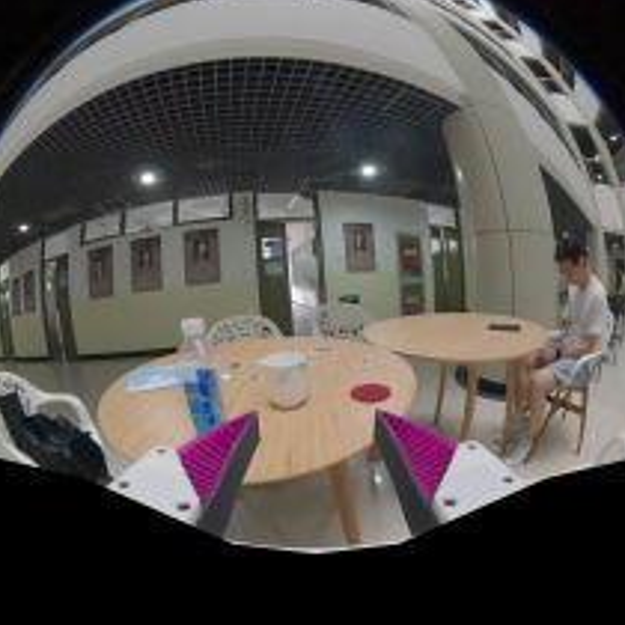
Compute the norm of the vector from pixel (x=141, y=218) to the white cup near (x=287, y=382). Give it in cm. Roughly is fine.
~468 centimeters
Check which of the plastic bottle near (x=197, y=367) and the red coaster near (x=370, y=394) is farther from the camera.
the red coaster
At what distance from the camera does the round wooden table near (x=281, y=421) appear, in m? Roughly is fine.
~0.45 meters
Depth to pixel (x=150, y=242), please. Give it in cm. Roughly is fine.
~374 centimeters
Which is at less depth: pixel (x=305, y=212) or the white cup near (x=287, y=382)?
the white cup near (x=287, y=382)
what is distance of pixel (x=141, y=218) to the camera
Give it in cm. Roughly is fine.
~362 centimeters
